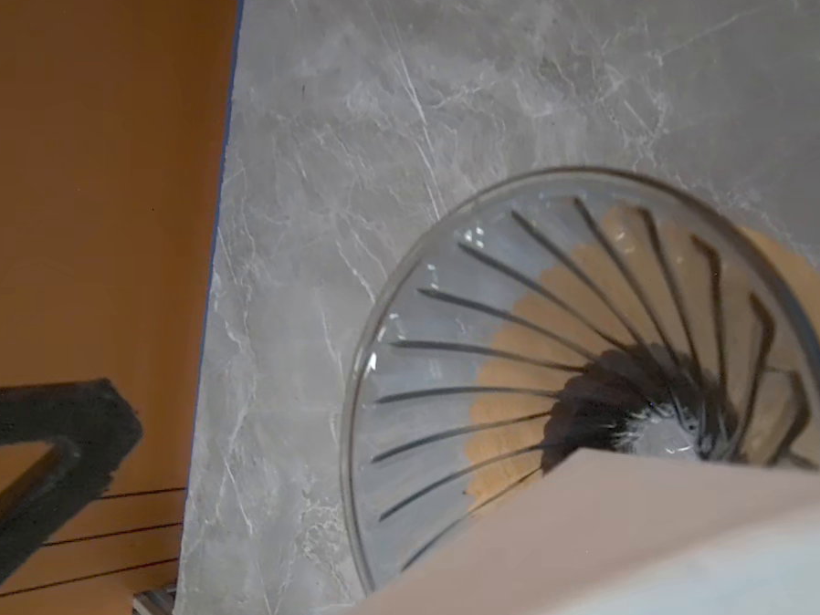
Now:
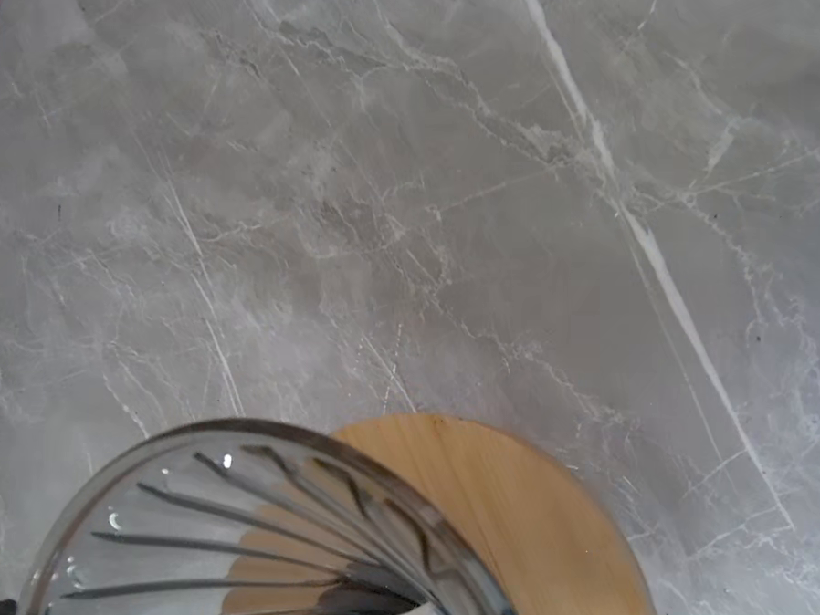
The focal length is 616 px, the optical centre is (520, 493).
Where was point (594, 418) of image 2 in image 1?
[811, 269]
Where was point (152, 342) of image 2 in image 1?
[379, 210]
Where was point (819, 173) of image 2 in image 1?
out of view
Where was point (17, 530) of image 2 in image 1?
[266, 381]
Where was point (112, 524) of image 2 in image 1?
[431, 281]
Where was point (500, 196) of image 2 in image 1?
[729, 32]
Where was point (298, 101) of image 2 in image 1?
out of view
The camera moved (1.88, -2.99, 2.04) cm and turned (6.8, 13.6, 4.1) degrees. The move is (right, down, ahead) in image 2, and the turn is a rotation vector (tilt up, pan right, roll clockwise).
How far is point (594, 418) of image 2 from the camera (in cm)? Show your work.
In image 1: (811, 269)
Lens distortion: small, but non-square pixels can throw off triangulation
Estimated depth ≈ 25.5 cm
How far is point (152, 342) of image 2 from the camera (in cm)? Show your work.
In image 1: (379, 210)
Lens distortion: small, but non-square pixels can throw off triangulation
Estimated depth ≈ 33.4 cm
